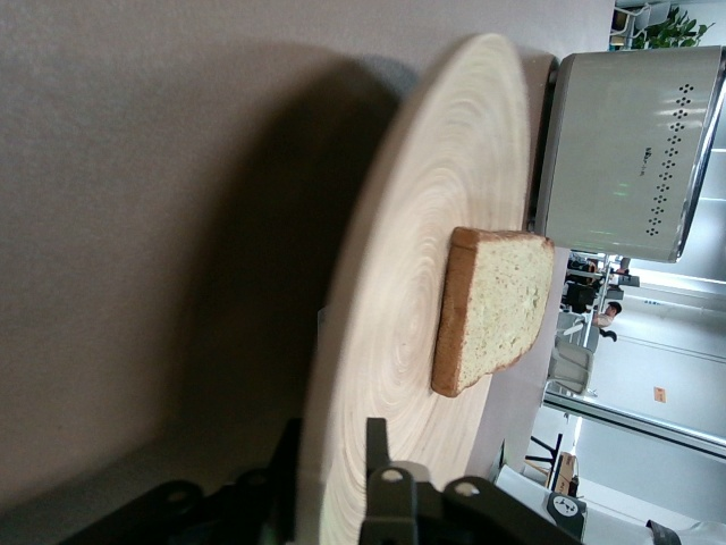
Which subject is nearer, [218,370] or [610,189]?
[218,370]

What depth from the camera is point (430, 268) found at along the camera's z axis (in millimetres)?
254

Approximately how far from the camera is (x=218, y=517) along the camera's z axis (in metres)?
0.10

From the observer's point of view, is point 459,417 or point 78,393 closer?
point 78,393

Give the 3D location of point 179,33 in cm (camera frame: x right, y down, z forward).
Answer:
(-5.0, -6.5, 11.7)

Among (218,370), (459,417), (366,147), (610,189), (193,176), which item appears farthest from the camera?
(610,189)

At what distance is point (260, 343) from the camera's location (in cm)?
17.0

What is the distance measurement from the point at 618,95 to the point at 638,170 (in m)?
0.09

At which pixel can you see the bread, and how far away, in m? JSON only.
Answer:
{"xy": [494, 307], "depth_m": 0.310}

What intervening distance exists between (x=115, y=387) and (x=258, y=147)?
8.7cm

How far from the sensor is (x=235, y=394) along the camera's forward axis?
0.16m

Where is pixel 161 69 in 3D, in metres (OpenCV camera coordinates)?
(-0.054, -0.055, 0.115)

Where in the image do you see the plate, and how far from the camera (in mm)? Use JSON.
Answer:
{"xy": [431, 227], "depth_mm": 242}

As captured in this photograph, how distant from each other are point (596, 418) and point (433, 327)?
1.23 meters

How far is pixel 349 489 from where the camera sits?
18.5 centimetres

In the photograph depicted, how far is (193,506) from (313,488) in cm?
3.3

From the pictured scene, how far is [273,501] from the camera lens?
0.11 meters

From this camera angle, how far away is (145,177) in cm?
11.7

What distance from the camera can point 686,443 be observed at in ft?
3.84
